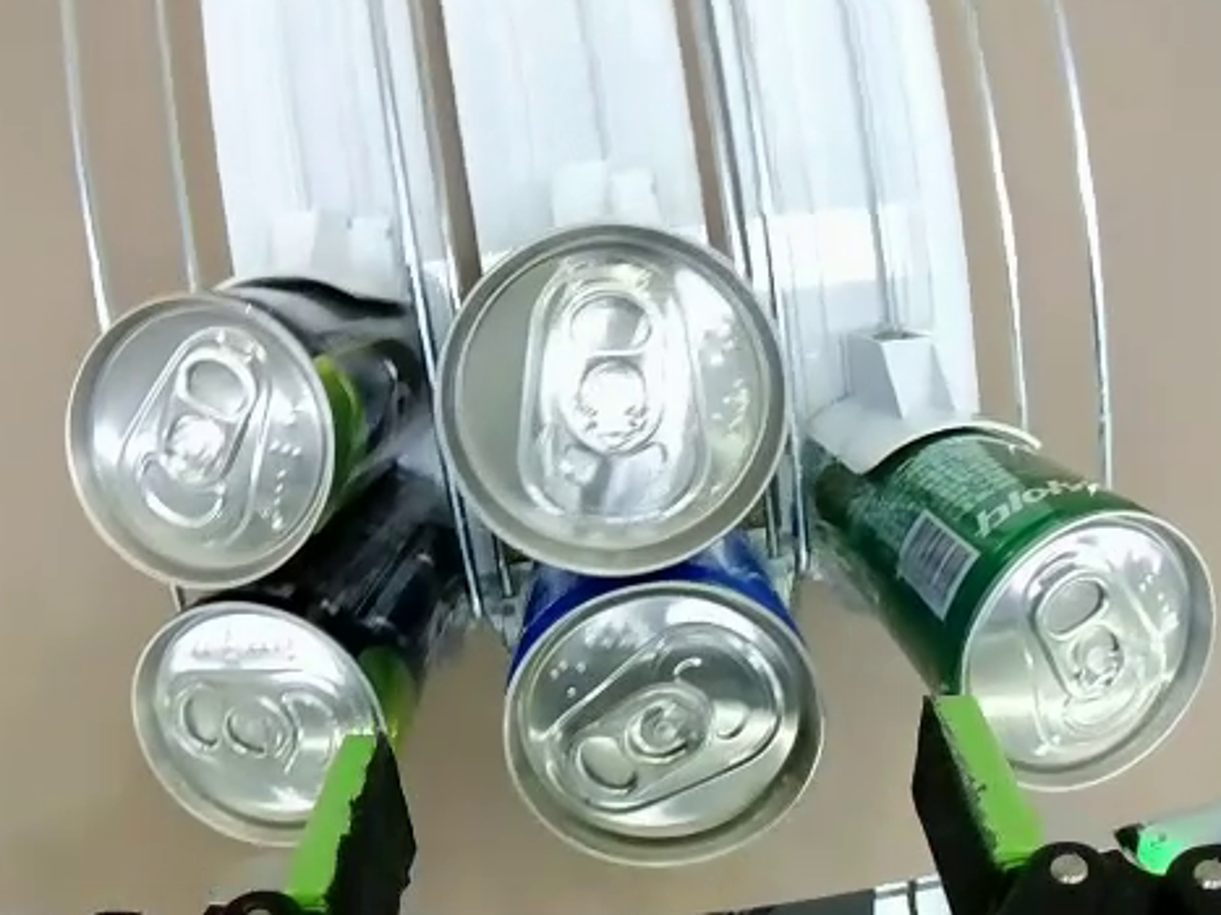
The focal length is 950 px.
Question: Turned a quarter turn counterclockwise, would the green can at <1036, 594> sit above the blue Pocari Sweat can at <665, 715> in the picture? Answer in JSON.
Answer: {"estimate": "yes"}

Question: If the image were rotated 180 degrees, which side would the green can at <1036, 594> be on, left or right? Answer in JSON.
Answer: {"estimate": "left"}

